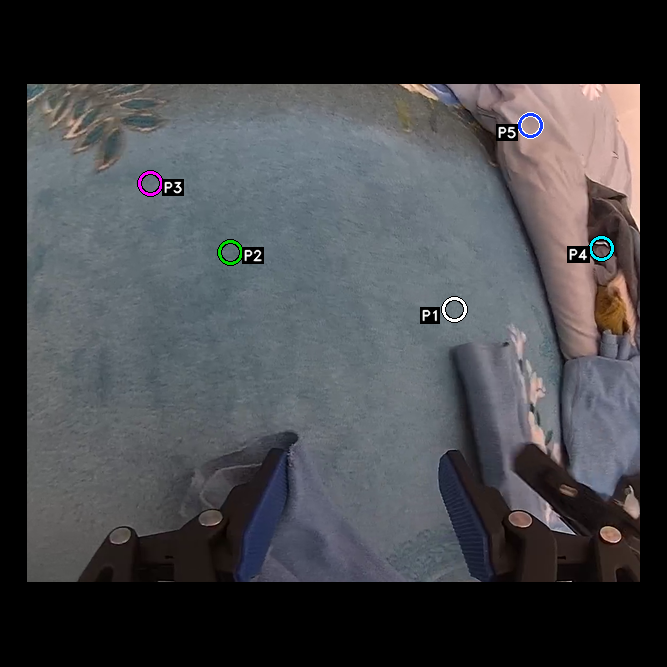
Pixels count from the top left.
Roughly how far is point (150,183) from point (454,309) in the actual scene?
18.8 centimeters.
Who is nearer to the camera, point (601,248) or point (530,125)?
Point (530,125).
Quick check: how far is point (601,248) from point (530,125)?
19.3 centimeters.
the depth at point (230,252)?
12.8 centimeters.
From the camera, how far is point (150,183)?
11.3 centimeters.
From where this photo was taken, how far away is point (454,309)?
20.1 centimeters.
